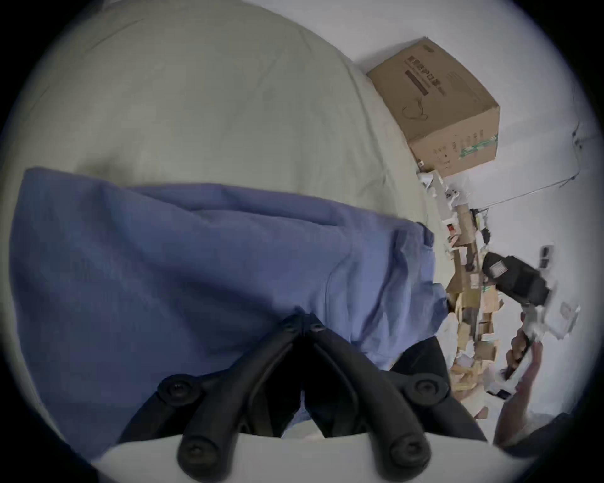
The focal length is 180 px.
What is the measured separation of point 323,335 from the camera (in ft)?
0.259

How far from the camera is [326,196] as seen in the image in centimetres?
15.1

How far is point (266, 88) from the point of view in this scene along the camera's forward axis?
136 millimetres

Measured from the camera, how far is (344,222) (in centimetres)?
15.0

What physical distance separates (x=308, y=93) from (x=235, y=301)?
0.250m

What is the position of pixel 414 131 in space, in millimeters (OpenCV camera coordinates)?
(477, -473, 568)

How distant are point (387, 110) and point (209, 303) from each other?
874mm

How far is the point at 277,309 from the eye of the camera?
0.103 meters

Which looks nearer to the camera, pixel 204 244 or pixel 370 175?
pixel 204 244

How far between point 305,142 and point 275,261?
0.115 m

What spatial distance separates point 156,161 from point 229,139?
5.1 centimetres

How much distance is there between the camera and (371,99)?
0.423m

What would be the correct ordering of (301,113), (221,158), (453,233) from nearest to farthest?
(221,158)
(301,113)
(453,233)

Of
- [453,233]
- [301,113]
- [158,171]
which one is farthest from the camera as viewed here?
[453,233]

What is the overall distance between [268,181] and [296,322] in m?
0.091

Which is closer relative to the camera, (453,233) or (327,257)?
(327,257)

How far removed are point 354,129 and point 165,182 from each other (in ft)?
0.868

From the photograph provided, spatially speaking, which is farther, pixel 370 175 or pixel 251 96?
pixel 370 175

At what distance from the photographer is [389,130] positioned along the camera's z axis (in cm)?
41.5

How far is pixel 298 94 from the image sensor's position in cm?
16.7

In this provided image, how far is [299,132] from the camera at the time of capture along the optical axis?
149mm

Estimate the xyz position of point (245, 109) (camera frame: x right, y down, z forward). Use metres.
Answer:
(-0.046, -0.109, 0.115)

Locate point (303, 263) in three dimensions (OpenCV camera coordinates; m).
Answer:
(0.001, 0.014, 0.116)
